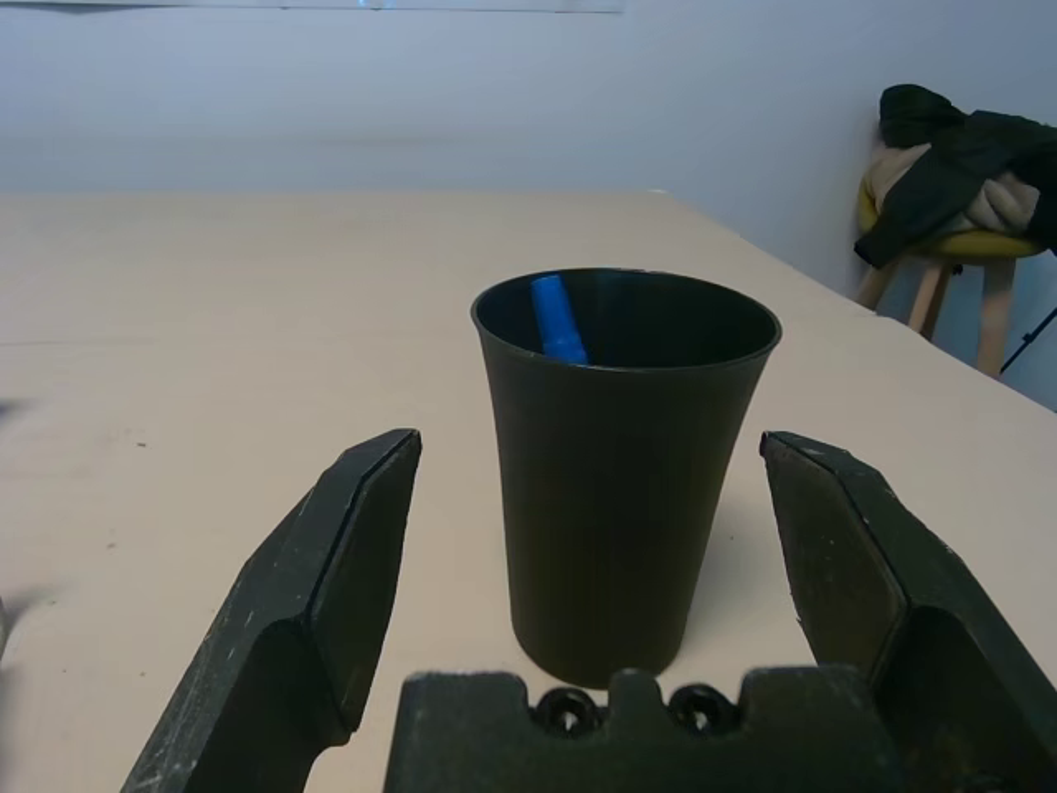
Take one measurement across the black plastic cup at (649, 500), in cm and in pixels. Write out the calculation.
Actual size ≈ 12.8 cm
Opposite edges: (619, 269), (671, 659)
Size in the image = sqrt((671 - 619)^2 + (659 - 269)^2) = 393 px
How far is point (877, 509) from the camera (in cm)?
9.1
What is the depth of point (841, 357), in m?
0.45
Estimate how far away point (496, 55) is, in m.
1.30
